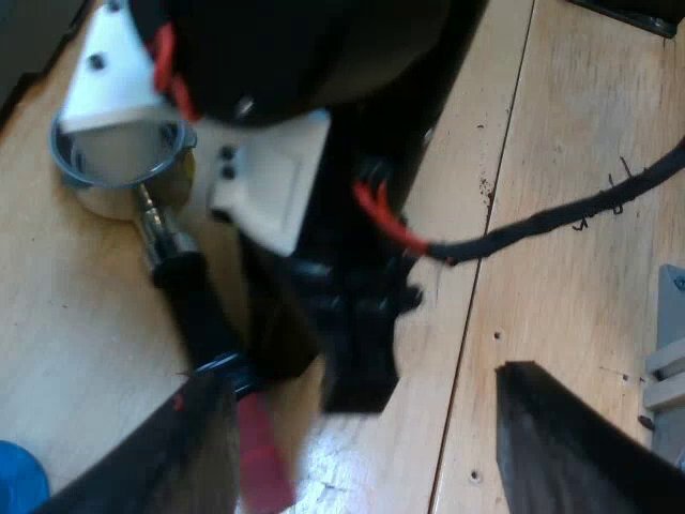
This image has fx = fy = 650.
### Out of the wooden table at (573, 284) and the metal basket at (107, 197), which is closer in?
the metal basket

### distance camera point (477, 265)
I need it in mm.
344 mm

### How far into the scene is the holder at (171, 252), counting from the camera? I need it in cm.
28.7 cm

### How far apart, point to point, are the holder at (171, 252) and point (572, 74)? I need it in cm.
27.7 cm

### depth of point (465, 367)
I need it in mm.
317 mm

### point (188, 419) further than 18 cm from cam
no

